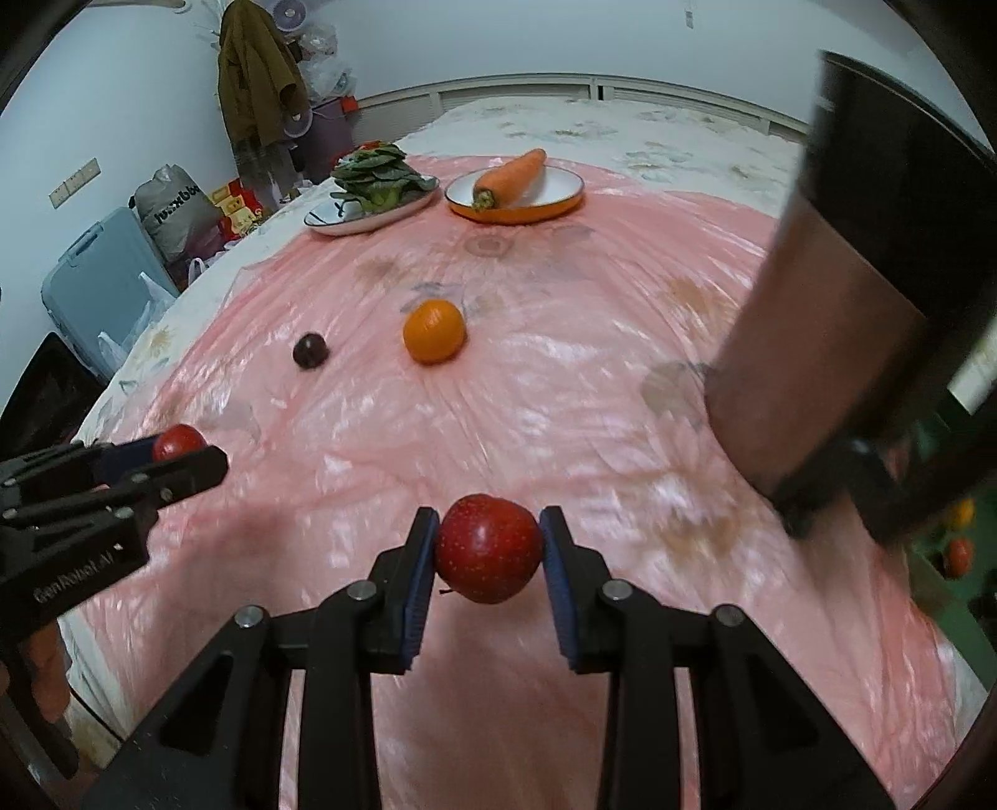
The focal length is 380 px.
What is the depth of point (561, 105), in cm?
84.5
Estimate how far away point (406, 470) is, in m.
0.21
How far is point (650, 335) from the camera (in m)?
0.25
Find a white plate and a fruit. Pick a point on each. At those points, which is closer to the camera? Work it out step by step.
White plate: pixel (555, 184), depth ≈ 41.4 cm
Fruit: pixel (490, 544), depth ≈ 9.5 cm
Compare the depths: 9.5 < 41.4
Closer: fruit
